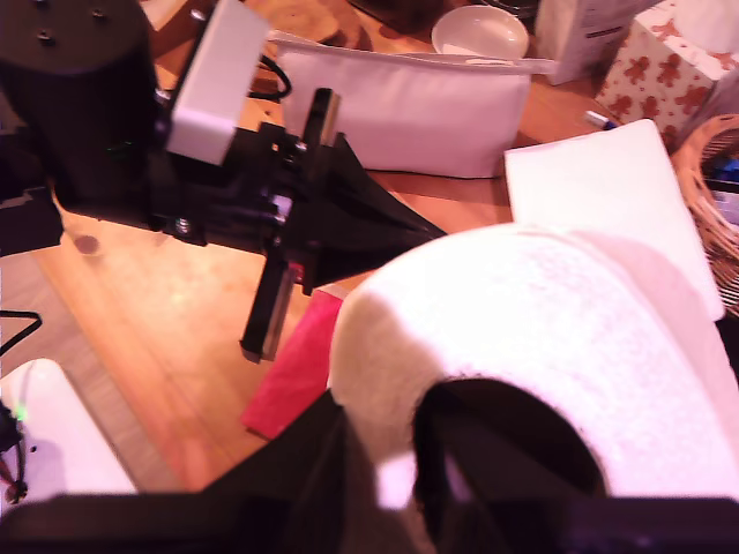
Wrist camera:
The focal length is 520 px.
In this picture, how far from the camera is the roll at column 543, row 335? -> 8.8 cm or so.
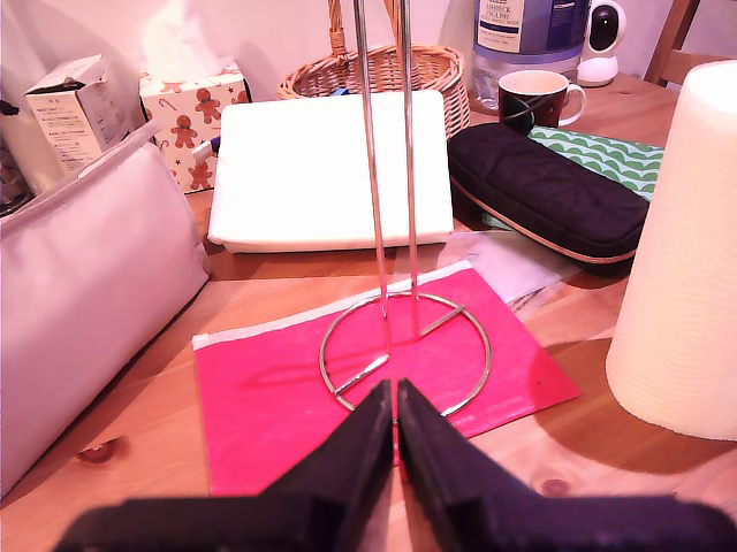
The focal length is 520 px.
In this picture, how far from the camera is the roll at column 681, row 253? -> 27.4 cm or so.
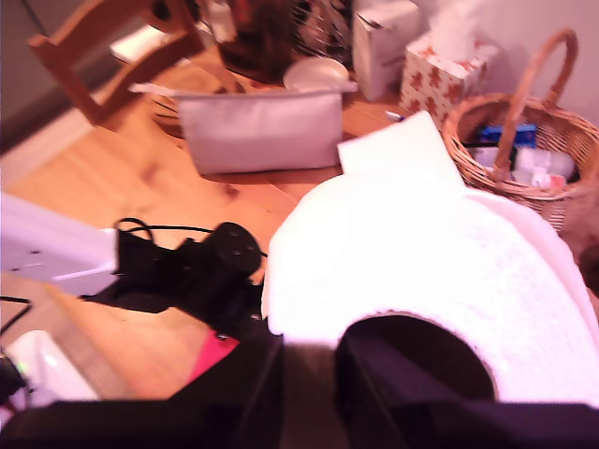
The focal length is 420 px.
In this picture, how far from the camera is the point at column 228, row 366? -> 9.1 cm or so.
